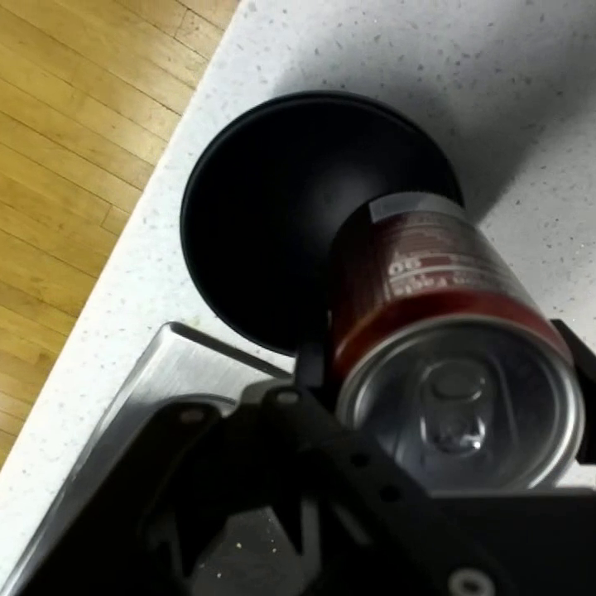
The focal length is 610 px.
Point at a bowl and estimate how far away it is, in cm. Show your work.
Position in the image: (282, 198)
Edge pixels: (199, 293), (400, 114)
Span in pixels = sqrt((400 - 199)^2 + (293 - 114)^2) = 269 px
Real span: about 11.4 cm
Depth = focal length * real span / span in pixels = 610 * 11.4 / 269 = 25.9 cm
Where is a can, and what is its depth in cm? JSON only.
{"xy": [434, 257], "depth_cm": 15.2}
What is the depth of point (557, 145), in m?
0.290
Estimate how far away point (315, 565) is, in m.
0.106
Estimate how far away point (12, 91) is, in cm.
109.9
